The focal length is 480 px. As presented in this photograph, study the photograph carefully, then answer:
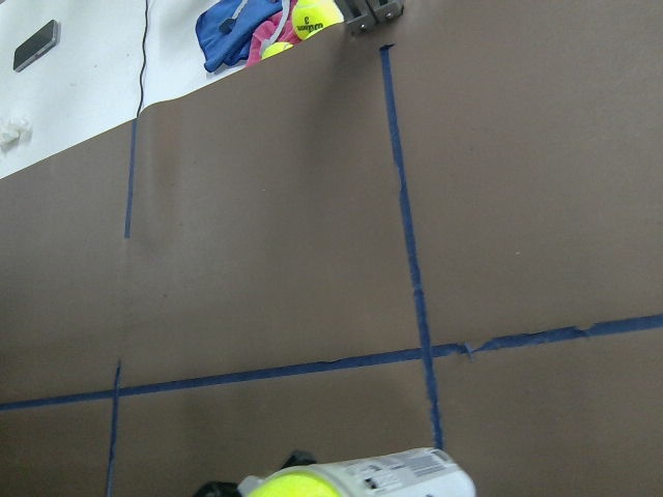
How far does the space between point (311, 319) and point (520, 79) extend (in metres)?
0.317

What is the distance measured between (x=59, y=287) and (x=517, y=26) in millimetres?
693

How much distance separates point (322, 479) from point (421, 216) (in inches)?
11.48

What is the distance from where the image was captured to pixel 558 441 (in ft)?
1.222

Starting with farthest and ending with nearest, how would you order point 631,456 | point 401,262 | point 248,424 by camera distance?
point 248,424
point 401,262
point 631,456

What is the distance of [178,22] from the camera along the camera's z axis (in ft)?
3.018

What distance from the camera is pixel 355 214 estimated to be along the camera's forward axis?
20.09 inches

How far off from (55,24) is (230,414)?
1.090 m

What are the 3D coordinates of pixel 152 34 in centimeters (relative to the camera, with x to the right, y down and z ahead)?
(-35.7, -42.1, 94.8)

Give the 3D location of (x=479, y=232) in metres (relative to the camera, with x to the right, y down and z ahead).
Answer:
(0.136, -0.013, 0.445)

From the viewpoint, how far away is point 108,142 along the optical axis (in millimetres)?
747

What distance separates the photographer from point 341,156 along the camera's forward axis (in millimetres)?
538

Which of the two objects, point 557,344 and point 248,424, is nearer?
point 557,344

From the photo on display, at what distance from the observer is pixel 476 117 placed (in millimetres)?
476

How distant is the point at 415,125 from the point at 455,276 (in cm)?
16.9

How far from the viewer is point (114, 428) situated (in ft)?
1.928

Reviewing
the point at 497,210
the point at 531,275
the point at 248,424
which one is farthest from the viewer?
the point at 248,424

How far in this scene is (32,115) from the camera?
3.539 feet

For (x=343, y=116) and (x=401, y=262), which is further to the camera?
(x=343, y=116)

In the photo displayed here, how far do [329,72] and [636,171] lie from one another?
34.6 centimetres

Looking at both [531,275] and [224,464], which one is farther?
[224,464]

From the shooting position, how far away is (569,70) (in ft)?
1.460

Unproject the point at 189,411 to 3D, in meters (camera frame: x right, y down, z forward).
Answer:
(-0.163, 0.187, 0.543)
